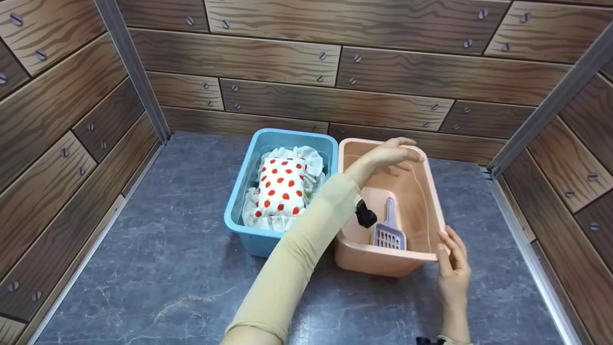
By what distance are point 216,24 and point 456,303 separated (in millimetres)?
815

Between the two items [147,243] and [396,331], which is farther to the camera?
[147,243]

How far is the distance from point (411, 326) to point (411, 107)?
1.922 feet

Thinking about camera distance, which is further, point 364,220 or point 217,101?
point 217,101

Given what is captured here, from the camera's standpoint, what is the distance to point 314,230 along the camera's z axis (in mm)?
424

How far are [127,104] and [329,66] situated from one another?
61.2cm

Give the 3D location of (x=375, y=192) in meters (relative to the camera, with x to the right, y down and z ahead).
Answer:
(0.240, 0.076, 0.790)

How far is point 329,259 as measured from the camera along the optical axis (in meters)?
0.65

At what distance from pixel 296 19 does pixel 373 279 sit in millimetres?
670

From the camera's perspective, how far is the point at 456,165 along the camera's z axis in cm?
90.7

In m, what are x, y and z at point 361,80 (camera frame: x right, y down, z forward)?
(0.184, -0.247, 0.743)

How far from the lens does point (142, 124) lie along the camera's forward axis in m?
0.86

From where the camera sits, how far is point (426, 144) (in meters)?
0.89

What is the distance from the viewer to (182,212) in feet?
2.42

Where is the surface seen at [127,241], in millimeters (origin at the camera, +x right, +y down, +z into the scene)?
(-442, 195, 680)

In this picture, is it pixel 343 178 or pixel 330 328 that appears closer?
pixel 343 178

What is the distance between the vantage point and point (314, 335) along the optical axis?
553 mm

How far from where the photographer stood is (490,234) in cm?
72.9

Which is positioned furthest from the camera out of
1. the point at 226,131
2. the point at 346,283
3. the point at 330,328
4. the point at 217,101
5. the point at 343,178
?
the point at 226,131

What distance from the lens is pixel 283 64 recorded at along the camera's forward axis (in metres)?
0.74

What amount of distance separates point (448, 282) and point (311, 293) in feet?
0.94

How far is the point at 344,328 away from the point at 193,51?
807mm

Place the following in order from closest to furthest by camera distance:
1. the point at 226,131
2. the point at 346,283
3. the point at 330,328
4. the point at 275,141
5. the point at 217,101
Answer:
the point at 330,328
the point at 346,283
the point at 275,141
the point at 217,101
the point at 226,131
